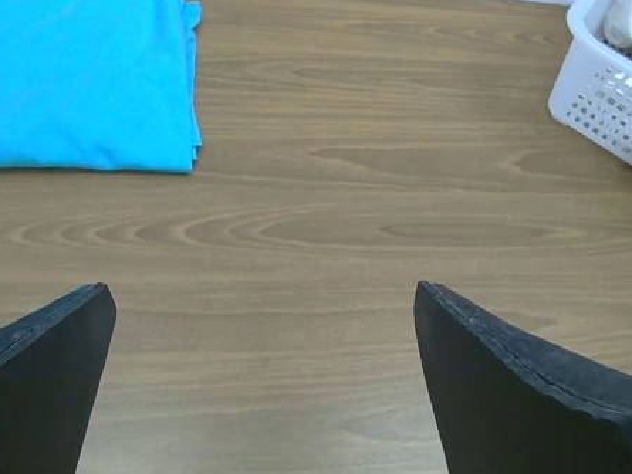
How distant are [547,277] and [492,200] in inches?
3.05

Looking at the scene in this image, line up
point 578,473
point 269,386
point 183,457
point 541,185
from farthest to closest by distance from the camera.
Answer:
point 541,185 → point 269,386 → point 183,457 → point 578,473

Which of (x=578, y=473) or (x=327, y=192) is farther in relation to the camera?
(x=327, y=192)

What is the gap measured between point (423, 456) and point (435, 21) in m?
0.436

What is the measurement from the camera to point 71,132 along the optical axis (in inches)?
15.70

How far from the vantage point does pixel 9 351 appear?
0.310 ft

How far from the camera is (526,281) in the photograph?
0.448 metres

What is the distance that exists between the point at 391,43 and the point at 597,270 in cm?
28.5

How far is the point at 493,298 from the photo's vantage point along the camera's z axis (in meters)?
0.433

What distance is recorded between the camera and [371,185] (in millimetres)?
462

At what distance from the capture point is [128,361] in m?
0.348

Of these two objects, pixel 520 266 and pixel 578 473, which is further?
pixel 520 266

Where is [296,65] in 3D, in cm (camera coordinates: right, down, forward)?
(-1.9, -15.8, 51.2)

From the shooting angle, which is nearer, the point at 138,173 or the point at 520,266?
the point at 138,173

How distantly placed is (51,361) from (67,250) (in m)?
0.290

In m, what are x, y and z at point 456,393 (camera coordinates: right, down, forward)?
(0.030, 0.033, 0.120)

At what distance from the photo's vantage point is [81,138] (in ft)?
1.308

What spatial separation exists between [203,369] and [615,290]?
0.336m

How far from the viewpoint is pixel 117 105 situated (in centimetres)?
42.2

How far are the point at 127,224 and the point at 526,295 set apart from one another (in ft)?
1.012

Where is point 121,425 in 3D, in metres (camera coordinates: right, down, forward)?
(-0.118, 0.114, 0.329)

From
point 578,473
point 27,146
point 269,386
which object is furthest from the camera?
point 27,146

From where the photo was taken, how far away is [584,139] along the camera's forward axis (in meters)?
0.547
